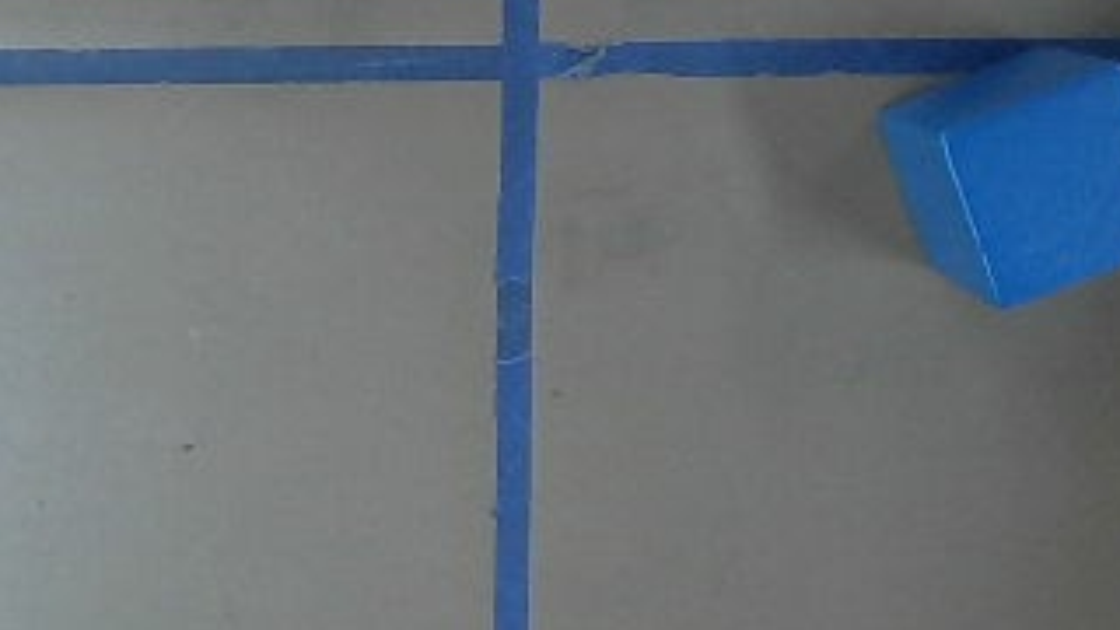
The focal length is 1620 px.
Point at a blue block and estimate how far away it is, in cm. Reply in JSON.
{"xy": [1023, 166], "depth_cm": 39.8}
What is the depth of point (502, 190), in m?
0.450
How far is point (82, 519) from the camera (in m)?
0.467
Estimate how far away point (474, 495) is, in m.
0.465
